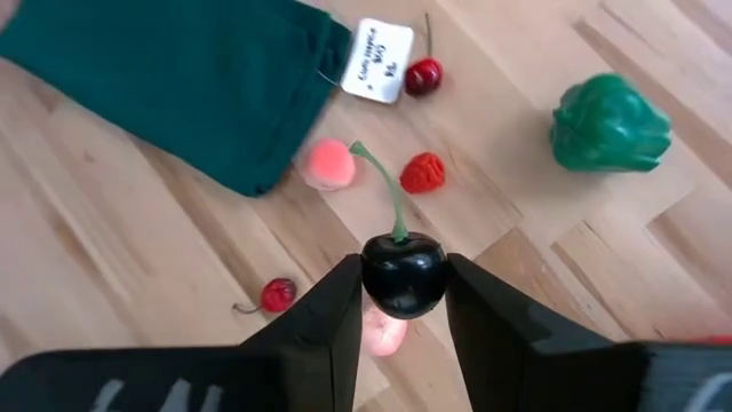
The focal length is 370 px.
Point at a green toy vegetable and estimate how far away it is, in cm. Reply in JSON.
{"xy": [611, 131], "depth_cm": 17.0}
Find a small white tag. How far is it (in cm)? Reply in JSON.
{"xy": [372, 81], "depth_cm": 23.1}
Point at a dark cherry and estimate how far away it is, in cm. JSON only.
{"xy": [405, 264], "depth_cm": 9.6}
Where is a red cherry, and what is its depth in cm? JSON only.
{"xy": [423, 78], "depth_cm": 21.2}
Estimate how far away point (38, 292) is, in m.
0.300
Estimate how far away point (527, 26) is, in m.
0.217
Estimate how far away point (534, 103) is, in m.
0.218
